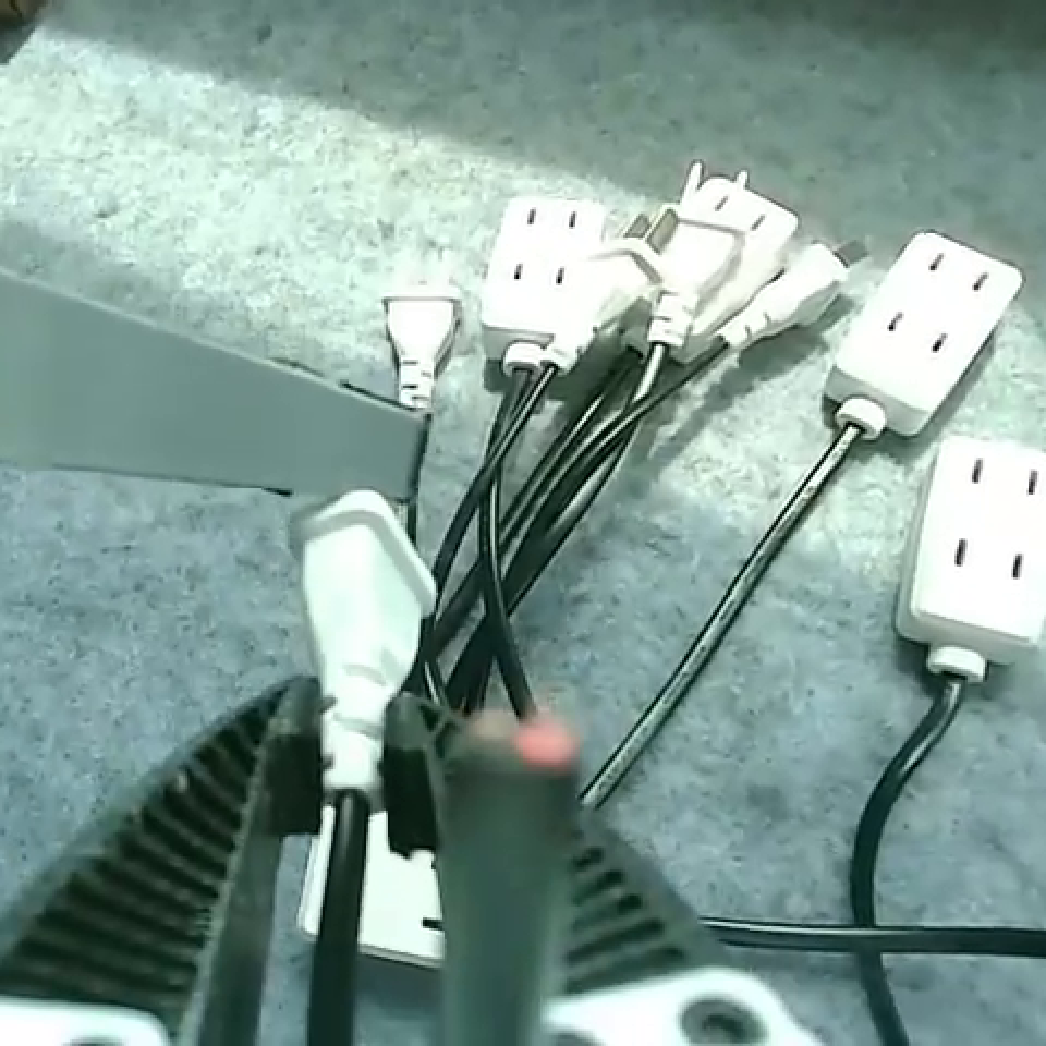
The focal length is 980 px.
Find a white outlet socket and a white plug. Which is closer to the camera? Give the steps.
White outlet socket: at (548, 238), depth: about 28.4 cm
White plug: at (983, 554), depth: about 22.6 cm
Compare the depths: 22.6 < 28.4
Closer: white plug
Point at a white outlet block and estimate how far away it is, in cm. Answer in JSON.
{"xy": [397, 931], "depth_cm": 21.3}
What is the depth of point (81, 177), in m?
0.35
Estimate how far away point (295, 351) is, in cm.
30.4
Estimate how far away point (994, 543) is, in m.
0.23
